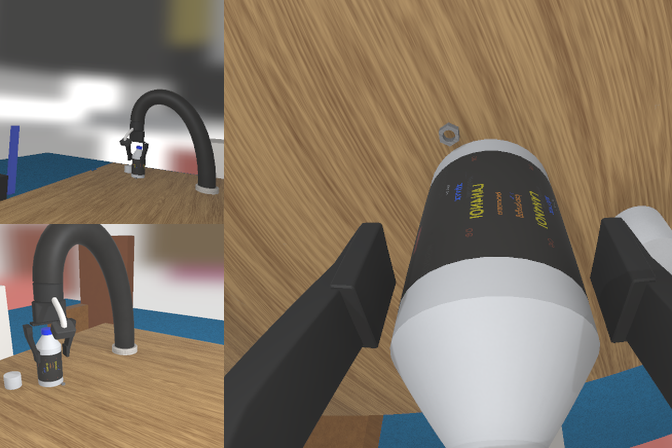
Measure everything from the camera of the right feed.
horizontal and vertical end effector correction for the nut: Left: 0.8 inches and up: 0.6 inches.
the nut axial distance ahead of gripper: 2.8 inches.
